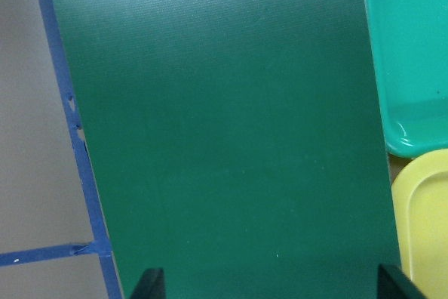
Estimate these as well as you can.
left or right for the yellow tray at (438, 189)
right
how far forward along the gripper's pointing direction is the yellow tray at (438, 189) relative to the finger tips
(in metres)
0.089
